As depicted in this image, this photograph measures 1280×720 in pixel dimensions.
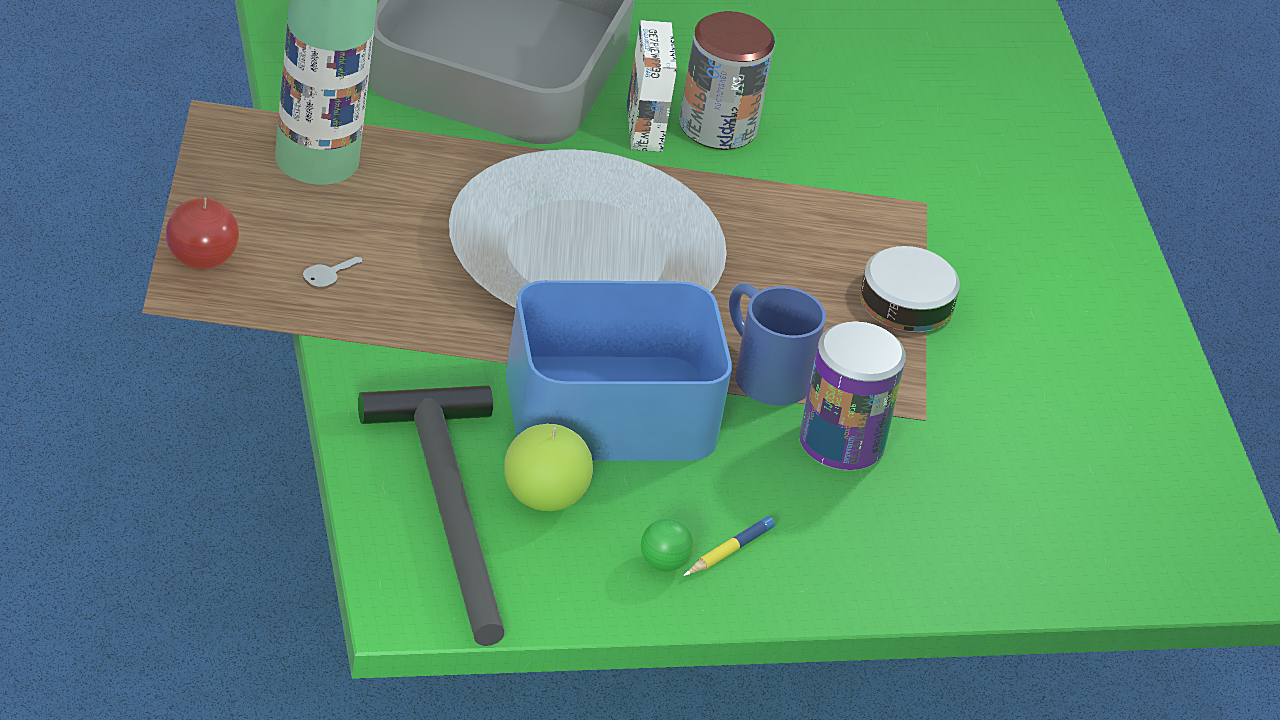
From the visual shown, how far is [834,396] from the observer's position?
338.9 cm

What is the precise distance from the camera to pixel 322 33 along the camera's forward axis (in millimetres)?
3526

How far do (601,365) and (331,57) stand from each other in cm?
36.0

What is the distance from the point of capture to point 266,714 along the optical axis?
3.970 m

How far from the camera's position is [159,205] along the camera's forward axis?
4530 millimetres

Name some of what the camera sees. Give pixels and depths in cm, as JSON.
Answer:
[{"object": "mug", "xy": [776, 342], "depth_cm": 344.6}, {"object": "ball", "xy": [667, 544], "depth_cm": 329.1}]

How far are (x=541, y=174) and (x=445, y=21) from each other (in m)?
0.249

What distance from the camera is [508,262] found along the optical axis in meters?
3.580

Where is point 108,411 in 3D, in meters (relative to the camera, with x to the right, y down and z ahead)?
(-0.557, 0.054, 4.266)

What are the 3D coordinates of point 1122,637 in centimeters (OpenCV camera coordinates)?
(39.7, 22.8, 335.0)

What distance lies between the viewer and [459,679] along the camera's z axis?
13.255 ft

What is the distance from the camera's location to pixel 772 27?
3.907 metres

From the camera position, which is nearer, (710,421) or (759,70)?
(710,421)

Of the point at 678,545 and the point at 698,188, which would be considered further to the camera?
the point at 698,188

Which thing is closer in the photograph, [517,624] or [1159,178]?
[517,624]

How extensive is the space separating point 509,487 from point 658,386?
0.150 m

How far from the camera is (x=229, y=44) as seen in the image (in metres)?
4.769

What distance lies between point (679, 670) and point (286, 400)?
21.38 inches
